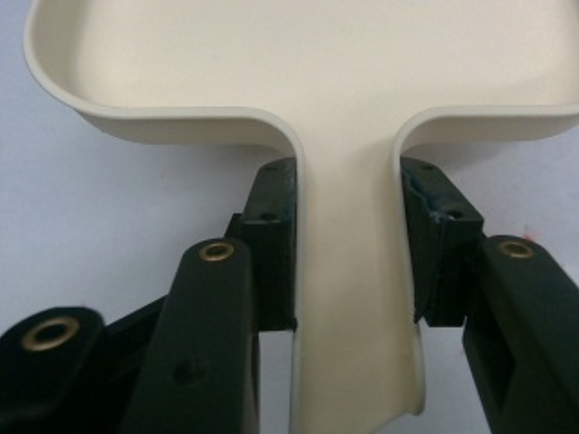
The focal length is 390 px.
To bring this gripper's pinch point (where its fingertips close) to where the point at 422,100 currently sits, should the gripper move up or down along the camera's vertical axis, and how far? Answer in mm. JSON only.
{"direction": "up", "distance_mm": 29}

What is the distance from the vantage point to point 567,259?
0.473ft

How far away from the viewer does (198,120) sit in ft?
0.31

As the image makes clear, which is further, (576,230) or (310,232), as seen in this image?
(576,230)

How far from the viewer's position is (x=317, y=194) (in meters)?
0.10

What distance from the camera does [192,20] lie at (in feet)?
0.42

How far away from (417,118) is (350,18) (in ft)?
0.18

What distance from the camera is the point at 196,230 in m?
0.17

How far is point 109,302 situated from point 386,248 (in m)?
0.12

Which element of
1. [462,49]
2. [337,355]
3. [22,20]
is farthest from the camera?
[22,20]

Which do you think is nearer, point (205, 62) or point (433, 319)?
point (433, 319)

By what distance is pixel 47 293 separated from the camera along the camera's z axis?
0.568ft

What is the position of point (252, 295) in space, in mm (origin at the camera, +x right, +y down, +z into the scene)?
(-6, 13, 65)

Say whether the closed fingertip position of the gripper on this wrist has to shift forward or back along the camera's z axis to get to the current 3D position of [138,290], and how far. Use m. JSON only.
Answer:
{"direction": "forward", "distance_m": 0.060}

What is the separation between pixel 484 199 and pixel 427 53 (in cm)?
7.1

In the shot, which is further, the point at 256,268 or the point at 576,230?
the point at 576,230

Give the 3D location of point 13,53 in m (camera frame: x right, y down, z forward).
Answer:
(-0.148, -0.088, 0.225)

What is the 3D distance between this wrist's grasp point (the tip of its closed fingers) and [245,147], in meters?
0.09

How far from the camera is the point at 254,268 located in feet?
0.24

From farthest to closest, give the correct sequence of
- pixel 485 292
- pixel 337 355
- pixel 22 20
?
pixel 22 20 > pixel 337 355 > pixel 485 292

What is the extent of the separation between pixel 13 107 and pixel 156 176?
0.299 feet

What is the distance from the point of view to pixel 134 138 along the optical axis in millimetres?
109

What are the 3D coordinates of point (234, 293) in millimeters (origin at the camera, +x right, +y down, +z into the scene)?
(-8, 12, 60)

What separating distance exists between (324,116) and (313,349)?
0.205 feet

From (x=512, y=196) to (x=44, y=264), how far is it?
20.2cm

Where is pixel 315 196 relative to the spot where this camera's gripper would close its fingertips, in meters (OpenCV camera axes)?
(-0.008, -0.001, -0.003)

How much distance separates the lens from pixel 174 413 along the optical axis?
0.04 m
